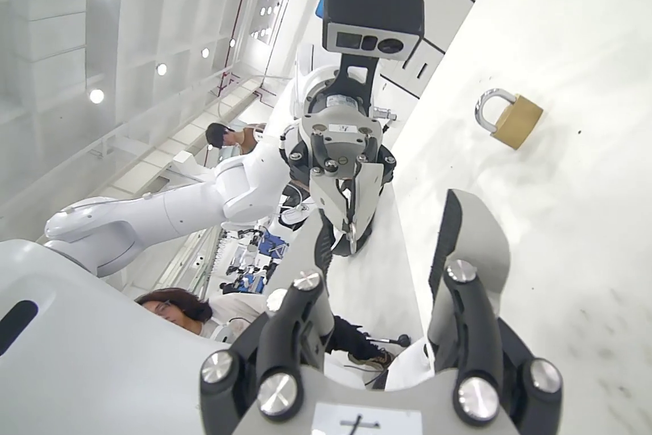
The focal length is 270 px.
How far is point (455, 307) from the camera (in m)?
0.075
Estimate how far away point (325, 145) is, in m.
0.216
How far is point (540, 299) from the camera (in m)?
0.185
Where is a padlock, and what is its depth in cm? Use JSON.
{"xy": [519, 119], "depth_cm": 25.3}
